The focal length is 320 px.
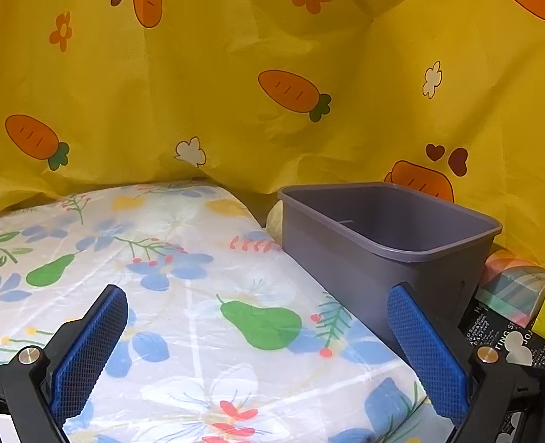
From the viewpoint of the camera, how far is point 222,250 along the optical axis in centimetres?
41.2

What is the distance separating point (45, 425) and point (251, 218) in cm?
46.2

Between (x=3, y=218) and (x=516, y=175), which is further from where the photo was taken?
(x=3, y=218)

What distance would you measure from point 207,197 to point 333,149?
1.052 ft

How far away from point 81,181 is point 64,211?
3.59 inches

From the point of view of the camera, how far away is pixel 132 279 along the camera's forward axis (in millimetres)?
345

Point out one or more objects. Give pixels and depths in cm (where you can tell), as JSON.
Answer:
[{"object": "grey bin", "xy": [386, 246]}, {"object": "floral sheet", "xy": [177, 328], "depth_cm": 27.6}]

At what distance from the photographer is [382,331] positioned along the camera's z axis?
0.266 m

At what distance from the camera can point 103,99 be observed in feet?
1.553

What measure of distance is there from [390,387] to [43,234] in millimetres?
542

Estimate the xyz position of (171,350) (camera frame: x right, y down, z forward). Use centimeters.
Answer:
(-8.7, 11.4, 24.9)

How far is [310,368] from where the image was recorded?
234mm

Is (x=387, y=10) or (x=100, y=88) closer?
(x=100, y=88)

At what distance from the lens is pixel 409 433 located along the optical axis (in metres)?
0.183

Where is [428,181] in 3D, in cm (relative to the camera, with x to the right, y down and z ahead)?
(30.0, -7.3, 55.1)

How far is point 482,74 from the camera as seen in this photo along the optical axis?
38.5 centimetres

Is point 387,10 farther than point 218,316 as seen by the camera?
Yes

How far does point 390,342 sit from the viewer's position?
262 millimetres
